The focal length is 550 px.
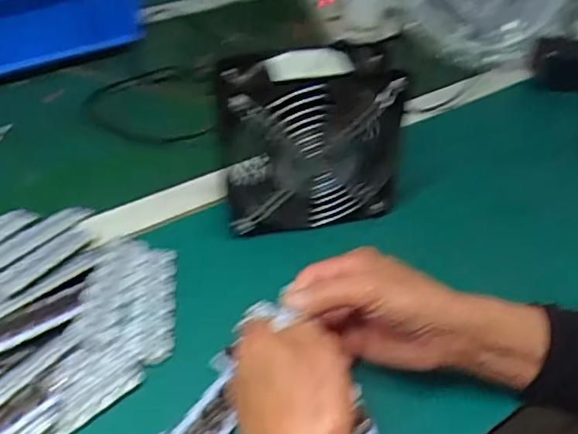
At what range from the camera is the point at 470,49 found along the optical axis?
2.328ft

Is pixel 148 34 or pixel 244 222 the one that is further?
pixel 148 34

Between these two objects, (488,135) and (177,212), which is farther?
(488,135)

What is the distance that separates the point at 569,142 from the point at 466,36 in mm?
203

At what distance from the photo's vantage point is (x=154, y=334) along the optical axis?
0.406 meters

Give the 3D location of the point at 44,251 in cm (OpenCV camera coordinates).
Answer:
(-19.7, 2.8, 44.5)

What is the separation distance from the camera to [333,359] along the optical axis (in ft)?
0.899

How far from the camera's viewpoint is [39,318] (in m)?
0.387

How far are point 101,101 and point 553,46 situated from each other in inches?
22.54

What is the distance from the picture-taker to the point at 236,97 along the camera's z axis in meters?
0.390

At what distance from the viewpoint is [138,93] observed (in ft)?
2.264

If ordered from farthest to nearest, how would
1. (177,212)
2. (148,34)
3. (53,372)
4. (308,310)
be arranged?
(148,34) > (177,212) > (53,372) > (308,310)

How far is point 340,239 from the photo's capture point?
0.510 m

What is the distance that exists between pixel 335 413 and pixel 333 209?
0.825 ft

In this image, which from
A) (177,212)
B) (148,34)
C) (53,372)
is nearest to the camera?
(53,372)

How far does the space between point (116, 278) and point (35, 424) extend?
12.5 centimetres

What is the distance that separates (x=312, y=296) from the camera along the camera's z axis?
0.343 metres

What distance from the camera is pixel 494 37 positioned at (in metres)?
0.703

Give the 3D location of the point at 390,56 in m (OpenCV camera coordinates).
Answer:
(0.082, -0.130, 0.448)

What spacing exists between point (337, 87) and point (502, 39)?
397mm

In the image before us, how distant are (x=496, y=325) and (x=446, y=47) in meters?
0.469

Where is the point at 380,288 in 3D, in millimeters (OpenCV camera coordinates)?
(56, 44, 338)

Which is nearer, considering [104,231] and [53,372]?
[53,372]
